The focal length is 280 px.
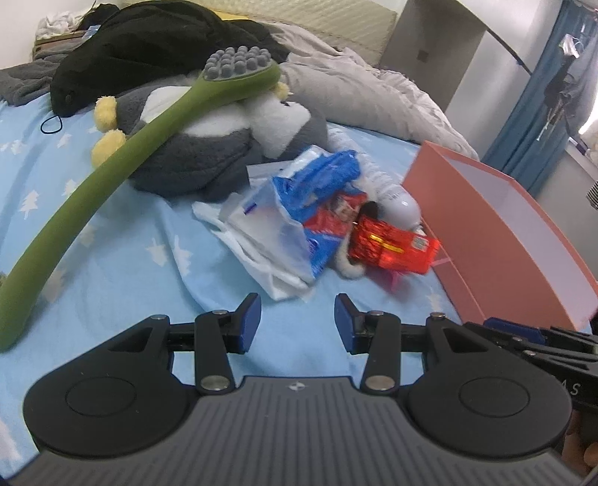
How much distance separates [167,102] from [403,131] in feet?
1.907

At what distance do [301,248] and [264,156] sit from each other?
6.29 inches

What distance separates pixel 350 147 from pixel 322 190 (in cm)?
18.6

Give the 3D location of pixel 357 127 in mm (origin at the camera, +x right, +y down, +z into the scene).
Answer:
(142, -261, 638)

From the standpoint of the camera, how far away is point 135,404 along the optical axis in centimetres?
4.6

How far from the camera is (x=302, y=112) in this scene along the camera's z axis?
1.159 ft

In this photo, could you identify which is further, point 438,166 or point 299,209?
point 438,166

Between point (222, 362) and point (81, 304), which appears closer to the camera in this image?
point (222, 362)

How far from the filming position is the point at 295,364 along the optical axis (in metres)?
0.200

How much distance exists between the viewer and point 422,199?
0.384m

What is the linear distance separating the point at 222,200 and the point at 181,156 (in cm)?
7.9

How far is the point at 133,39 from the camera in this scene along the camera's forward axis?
13.30 inches

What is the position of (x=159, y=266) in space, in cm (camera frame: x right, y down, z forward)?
(-12.6, 2.8, 22.9)

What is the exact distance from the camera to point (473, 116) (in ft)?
5.637

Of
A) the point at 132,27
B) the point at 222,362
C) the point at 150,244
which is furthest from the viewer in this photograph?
the point at 132,27

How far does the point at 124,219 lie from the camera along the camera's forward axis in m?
0.247

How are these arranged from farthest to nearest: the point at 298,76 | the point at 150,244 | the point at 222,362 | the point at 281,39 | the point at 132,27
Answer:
1. the point at 281,39
2. the point at 298,76
3. the point at 132,27
4. the point at 150,244
5. the point at 222,362

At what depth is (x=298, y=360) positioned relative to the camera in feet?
0.669

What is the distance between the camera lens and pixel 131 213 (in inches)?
10.02

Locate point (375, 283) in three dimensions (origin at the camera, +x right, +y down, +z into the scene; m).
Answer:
(0.085, 0.053, 0.299)

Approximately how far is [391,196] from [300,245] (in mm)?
190

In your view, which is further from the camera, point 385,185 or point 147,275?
point 385,185

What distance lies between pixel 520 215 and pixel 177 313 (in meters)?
0.633
